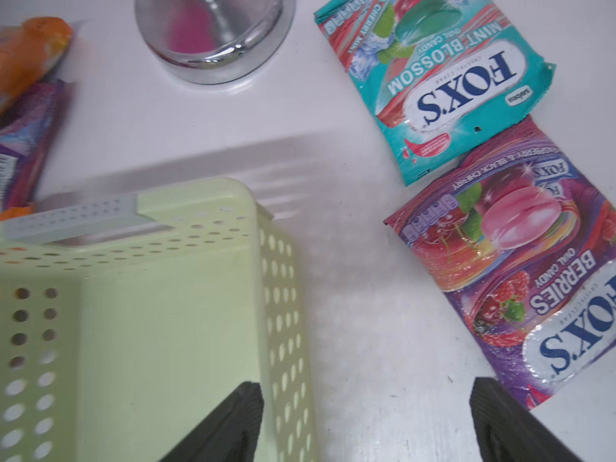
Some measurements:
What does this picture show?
A pale green plastic basket sits on a white surface with colorful candy bags and a shiny round metallic object around it.

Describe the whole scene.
A light green basket with perforated sides stands at the left of a white surface, and it looks empty in the part that can be seen. Two Fox's candy bags, one teal and one purple, lie to the right, while more colorful packaging and a shiny silver object are near the top left. Two dark gripper tips show at the bottom edge.

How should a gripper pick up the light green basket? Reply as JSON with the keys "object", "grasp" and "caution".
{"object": "light green basket", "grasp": "close the jaws over the top rim of one side wall and lift straight up", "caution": "keep it level and avoid squeezing the thin perforated wall too hard"}

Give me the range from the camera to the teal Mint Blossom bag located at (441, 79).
19.1 centimetres

